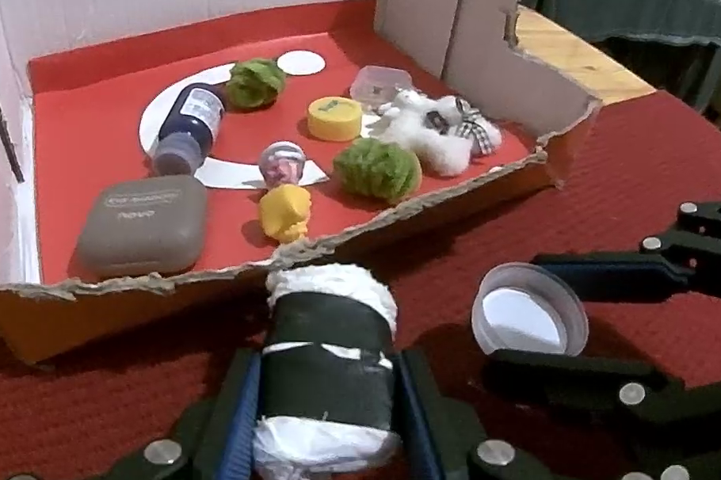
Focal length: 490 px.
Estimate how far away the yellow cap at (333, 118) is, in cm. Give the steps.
Physical size ~ 2.9 cm
Edge pixels: (306, 117), (361, 121)
Size in the image = sqrt((361 - 306)**2 + (121 - 117)**2) = 55 px
Depth = focal length * physical size / size in the image = 490 * 2.9 / 55 = 25.8 cm
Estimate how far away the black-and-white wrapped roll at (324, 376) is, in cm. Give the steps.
Physical size ~ 3.1 cm
Edge pixels: (261, 378), (394, 374)
Size in the image = sqrt((394 - 261)**2 + (378 - 374)**2) = 133 px
Depth = focal length * physical size / size in the image = 490 * 3.1 / 133 = 11.4 cm
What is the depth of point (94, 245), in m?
0.16
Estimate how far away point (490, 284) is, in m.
0.16
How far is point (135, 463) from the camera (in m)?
0.07
